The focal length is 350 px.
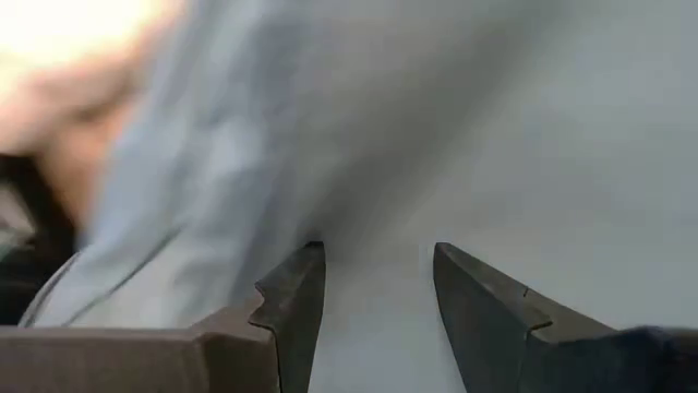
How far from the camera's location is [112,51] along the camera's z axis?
138mm

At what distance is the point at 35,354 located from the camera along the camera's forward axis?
0.03 metres

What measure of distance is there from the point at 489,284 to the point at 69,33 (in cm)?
16.3

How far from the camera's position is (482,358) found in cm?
7.5

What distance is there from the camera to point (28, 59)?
0.13m

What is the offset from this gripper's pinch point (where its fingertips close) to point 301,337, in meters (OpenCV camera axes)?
(-0.020, 0.010, -0.036)

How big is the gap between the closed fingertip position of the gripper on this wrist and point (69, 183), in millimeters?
180

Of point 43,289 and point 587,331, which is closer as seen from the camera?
point 587,331

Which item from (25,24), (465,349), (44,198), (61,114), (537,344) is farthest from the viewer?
(44,198)

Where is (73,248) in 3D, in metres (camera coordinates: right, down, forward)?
(-0.153, 0.027, 0.192)

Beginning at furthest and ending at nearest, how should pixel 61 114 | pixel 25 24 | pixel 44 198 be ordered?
1. pixel 44 198
2. pixel 61 114
3. pixel 25 24

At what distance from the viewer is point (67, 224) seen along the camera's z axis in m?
0.19

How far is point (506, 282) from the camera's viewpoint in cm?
7.7

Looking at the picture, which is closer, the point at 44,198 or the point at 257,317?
the point at 257,317

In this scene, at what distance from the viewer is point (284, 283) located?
75 millimetres

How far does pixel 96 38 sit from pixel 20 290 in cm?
12.3

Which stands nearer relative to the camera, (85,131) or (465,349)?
(465,349)

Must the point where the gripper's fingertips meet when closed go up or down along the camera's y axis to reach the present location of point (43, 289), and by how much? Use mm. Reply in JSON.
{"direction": "down", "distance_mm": 24}

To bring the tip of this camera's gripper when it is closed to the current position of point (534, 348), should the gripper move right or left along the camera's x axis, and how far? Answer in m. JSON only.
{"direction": "right", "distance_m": 0.020}

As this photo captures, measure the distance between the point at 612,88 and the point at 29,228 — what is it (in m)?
0.28

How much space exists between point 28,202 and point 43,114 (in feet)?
0.19

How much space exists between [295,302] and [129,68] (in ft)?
0.46

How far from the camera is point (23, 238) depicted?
0.17m

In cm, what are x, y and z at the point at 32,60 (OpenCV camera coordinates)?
(-11.9, -5.2, 13.0)

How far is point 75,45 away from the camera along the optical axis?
13.1 cm

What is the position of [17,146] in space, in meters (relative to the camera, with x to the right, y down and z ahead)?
(-0.157, -0.025, 0.164)

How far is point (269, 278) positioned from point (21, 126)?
15.4 centimetres
